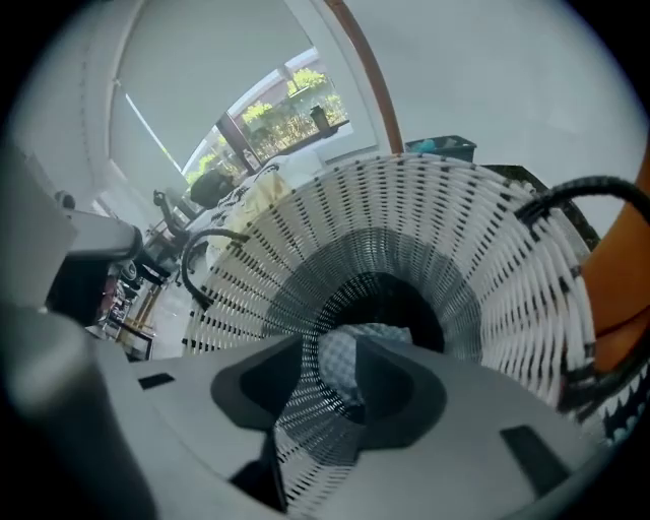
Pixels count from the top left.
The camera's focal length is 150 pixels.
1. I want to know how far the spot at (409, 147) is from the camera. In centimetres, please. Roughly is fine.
Roughly 51cm.
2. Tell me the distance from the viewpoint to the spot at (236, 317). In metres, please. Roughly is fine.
Roughly 0.22m.
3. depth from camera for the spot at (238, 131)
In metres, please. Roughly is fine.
Roughly 0.91m.
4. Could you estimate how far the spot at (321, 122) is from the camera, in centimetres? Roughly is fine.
Roughly 76cm.
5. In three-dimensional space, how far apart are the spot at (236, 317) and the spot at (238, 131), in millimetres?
Roughly 1455mm.
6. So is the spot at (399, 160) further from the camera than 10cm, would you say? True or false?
True.
